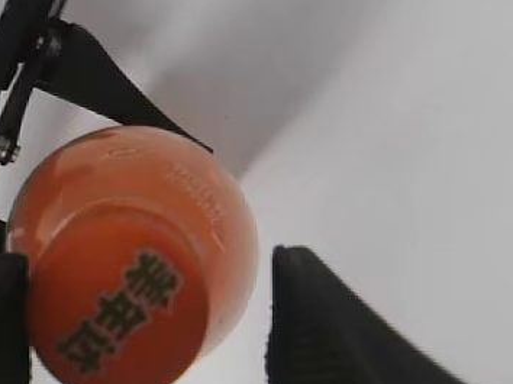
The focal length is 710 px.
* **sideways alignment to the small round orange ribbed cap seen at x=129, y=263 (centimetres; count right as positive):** -0.3
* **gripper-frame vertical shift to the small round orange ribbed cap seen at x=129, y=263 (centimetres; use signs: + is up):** 1.3
